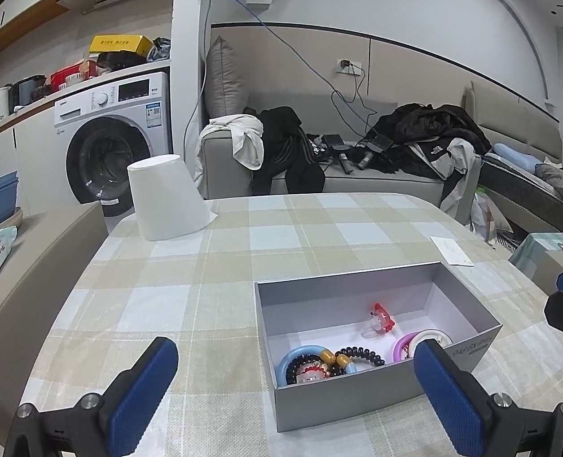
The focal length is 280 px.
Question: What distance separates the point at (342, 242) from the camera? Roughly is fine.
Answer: 16 in.

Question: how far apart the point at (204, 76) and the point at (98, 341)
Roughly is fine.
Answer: 49 in.

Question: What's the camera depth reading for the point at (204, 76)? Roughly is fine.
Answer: 44 in.

